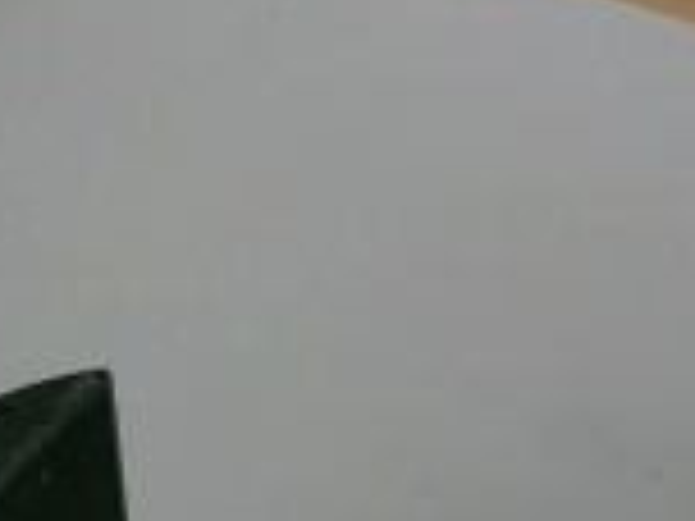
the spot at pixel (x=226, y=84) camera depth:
15 inches
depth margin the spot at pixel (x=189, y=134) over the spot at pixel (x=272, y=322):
3 inches
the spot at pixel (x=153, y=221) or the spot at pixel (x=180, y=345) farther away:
The spot at pixel (x=153, y=221)
